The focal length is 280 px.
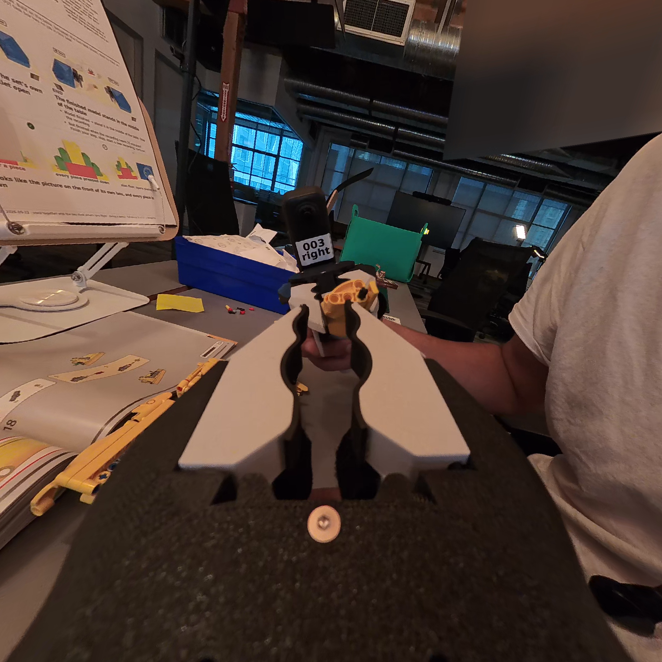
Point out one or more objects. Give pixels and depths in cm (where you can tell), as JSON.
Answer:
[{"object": "blue bin", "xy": [229, 272], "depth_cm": 60.0}, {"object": "stand", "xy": [99, 263], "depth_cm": 46.4}, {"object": "yellow sub-assembly", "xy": [340, 299]}, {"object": "open instruction booklet", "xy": [89, 376], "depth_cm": 27.9}]

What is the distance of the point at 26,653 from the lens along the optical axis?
40mm

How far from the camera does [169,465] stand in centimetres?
6.3

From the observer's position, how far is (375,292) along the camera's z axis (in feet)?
0.515

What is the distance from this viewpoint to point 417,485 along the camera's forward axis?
63 millimetres

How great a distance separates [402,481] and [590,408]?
29.9 cm

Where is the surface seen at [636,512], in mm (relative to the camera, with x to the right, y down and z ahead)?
(241, 143, 219)

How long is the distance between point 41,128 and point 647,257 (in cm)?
62.1

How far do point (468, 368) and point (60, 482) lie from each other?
421 millimetres

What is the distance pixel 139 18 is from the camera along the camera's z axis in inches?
139.87

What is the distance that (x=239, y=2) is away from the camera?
333.2 cm

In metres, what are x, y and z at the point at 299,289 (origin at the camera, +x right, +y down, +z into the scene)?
(-0.028, -0.037, 0.249)

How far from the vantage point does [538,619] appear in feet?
0.131

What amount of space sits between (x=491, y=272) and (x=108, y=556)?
145.0 centimetres

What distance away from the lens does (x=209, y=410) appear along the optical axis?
0.076 metres

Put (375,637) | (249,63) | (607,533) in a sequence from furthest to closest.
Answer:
(249,63) > (607,533) > (375,637)

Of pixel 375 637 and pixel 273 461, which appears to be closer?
pixel 375 637
